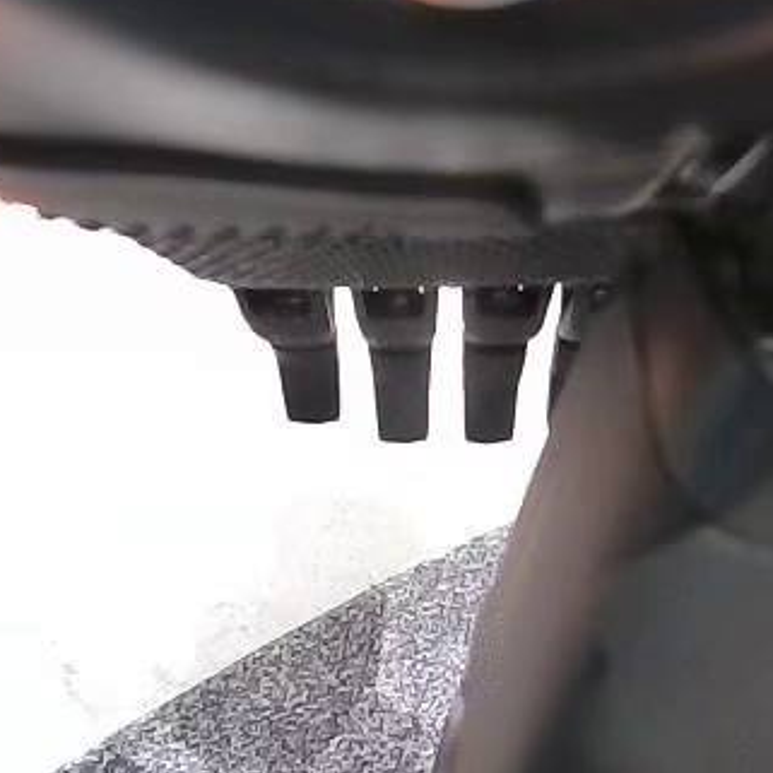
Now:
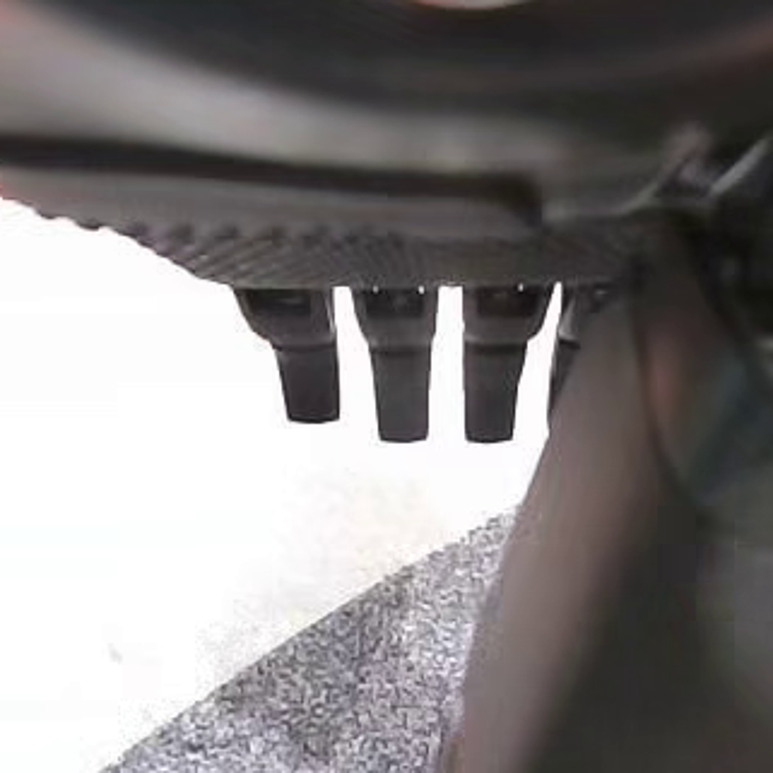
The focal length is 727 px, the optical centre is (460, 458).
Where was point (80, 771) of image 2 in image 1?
[66, 753]
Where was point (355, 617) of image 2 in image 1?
[340, 622]
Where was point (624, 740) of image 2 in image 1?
on the gripper
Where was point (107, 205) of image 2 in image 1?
on the gripper
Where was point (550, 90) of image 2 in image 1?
on the gripper
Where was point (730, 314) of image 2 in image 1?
on the gripper
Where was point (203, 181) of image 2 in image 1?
on the gripper
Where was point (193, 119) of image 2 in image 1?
on the gripper
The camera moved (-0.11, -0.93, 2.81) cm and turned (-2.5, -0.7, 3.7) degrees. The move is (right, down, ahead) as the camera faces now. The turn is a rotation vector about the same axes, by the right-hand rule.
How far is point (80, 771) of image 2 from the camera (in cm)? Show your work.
Match in image 1: (66, 753)
Lens distortion: small
Without the rotation = (66, 753) rotated by (2.5, 0.7, -3.7) degrees = (102, 739)
Parallax in y = 739 - 771 = -32 px
Pixels from centre = 739 - 458 = 281 px
Depth = (focal length · move down - pixels from centre · move ahead) / parallax = (727 · (-0.93) - 281 · 2.81) / (-32) = (-676.11 - 789.61) / (-32) = -1465.72 / (-32) = 45.8 cm
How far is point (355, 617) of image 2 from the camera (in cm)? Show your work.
Match in image 1: (340, 622)
Lens distortion: small
Without the rotation = (340, 622) rotated by (2.5, 0.7, -3.7) degrees = (360, 596)
Parallax in y = 596 - 617 = -21 px
Pixels from centre = 596 - 458 = 138 px
Depth = (focal length · move down - pixels from centre · move ahead) / parallax = (727 · (-0.93) - 138 · 2.81) / (-21) = (-676.11 - 387.78) / (-21) = -1063.89 / (-21) = 50.7 cm
